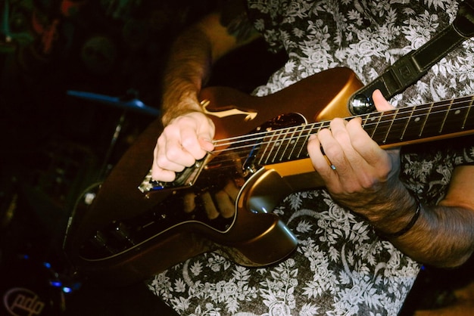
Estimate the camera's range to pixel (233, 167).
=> Approx. 611 mm
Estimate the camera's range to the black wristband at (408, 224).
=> Approx. 566 mm
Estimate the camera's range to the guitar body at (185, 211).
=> Approx. 626 mm
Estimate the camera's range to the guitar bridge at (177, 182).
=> Approx. 637 mm
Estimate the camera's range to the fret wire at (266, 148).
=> Approx. 588 mm
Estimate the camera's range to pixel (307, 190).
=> Approx. 605 mm
